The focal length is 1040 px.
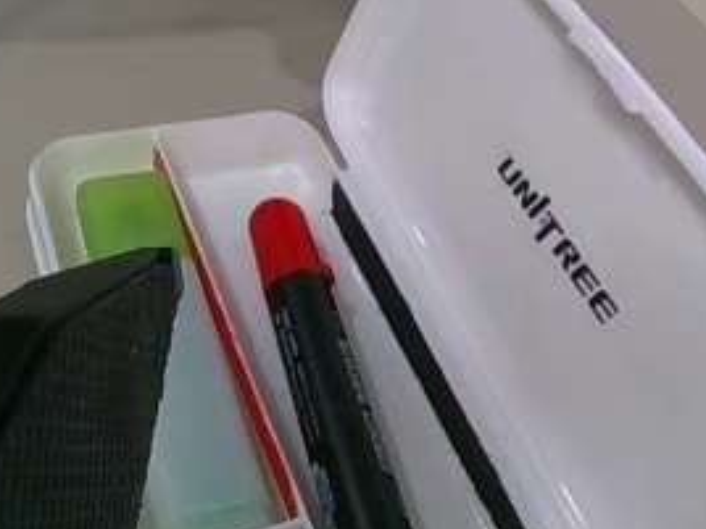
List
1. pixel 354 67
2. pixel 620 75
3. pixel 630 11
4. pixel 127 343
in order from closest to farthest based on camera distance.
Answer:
1. pixel 127 343
2. pixel 620 75
3. pixel 354 67
4. pixel 630 11

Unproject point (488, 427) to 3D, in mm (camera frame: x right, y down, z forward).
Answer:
(35, 42, 268)

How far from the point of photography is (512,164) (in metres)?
0.26

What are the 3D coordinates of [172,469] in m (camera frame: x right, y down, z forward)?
(-0.041, 0.047, 0.249)

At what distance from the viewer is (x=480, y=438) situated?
267 mm

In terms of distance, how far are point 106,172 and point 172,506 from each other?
108 millimetres

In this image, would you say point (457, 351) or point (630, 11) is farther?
point (630, 11)

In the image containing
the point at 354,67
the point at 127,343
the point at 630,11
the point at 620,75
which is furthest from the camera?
the point at 630,11

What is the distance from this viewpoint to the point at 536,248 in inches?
10.12

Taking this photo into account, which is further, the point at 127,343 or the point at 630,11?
the point at 630,11

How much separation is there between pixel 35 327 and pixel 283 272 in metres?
0.21

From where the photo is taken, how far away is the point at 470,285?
279 mm

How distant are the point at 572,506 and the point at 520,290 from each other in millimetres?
54

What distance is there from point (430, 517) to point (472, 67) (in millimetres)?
116

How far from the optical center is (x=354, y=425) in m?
0.25

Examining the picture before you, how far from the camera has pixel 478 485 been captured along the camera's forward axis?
0.26 metres

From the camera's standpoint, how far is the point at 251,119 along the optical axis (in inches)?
12.44

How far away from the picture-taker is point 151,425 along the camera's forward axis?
98 millimetres

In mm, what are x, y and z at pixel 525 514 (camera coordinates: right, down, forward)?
(42, 61, 254)

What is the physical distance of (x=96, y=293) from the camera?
0.09m

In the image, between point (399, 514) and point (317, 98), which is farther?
point (317, 98)

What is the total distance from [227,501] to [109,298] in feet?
0.55

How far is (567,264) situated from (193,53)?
0.17 meters
